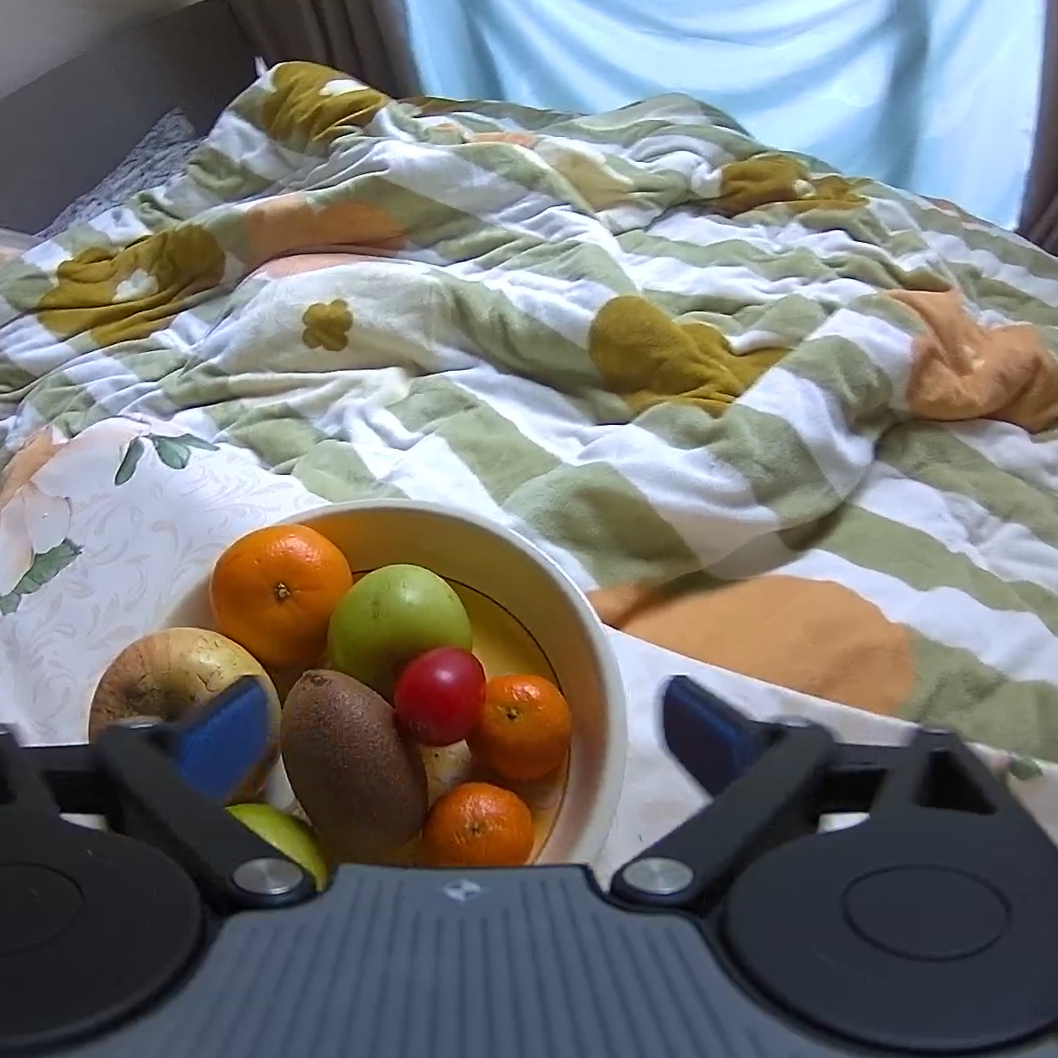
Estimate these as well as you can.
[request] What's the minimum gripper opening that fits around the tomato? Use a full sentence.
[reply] The true width of the tomato is 1.1 inches.
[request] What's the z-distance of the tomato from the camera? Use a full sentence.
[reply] Seen from the camera, the tomato lies at a depth of 7.6 inches.
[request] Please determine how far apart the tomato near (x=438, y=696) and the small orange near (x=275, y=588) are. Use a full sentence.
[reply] The small orange near (x=275, y=588) lies at a distance from the tomato near (x=438, y=696) of about 3.2 inches.
